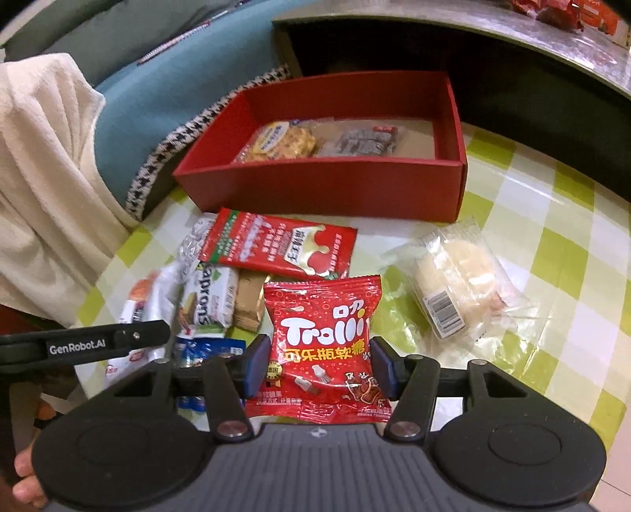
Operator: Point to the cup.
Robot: not found
